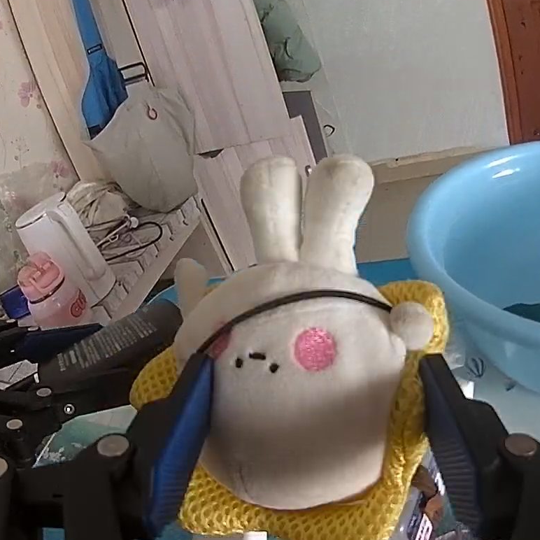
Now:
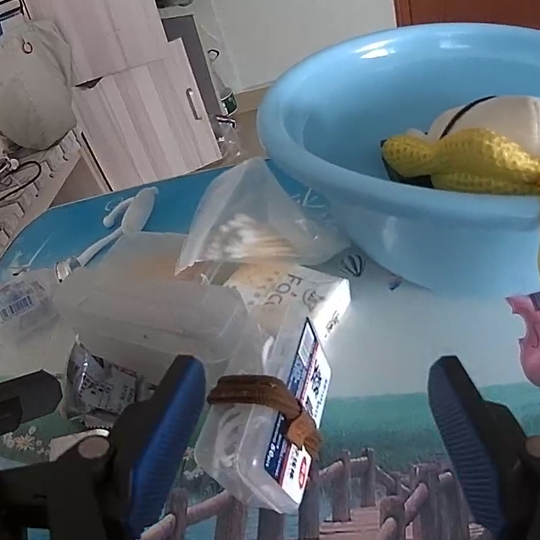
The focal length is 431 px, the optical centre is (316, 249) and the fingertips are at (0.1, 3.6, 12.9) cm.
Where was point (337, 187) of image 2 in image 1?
[472, 313]
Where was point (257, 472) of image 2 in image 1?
[399, 537]
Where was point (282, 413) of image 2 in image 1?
[423, 492]
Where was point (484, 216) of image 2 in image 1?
out of view
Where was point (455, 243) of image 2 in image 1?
out of view
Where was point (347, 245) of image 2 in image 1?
[472, 350]
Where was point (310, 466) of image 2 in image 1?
[431, 534]
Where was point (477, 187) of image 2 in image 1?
out of view
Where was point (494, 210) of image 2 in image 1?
out of view
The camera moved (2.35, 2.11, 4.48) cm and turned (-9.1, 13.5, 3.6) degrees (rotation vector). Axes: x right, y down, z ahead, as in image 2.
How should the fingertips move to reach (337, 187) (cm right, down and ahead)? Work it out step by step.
Same point in image 1: (472, 313)
Lens distortion: too large to triangulate
Depth by eye: about 16.3 cm
Right of the camera = (x - centre x) * depth / focal length = (337 - 316) * 16.3 / 431 = 0.8 cm
Down from the camera = (y - centre y) * depth / focal length = (187 - 249) * 16.3 / 431 = -2.3 cm
Offset = (right, down, depth) - fingertips = (0.8, -2.3, 16.3) - (0.1, 3.6, 12.9) = (0.7, -5.9, 3.4) cm
Between the fingers? no
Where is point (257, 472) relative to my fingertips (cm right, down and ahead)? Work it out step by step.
Same point in image 1: (399, 537)
Lens distortion: too large to triangulate
Depth by eye: about 12.7 cm
Right of the camera: about -2.0 cm
Down from the camera: about 7.3 cm
Offset = (right, down, depth) - fingertips = (-2.0, 7.3, 12.7) - (0.1, 3.6, 12.9) = (-2.1, 3.7, -0.2) cm
Between the fingers? no
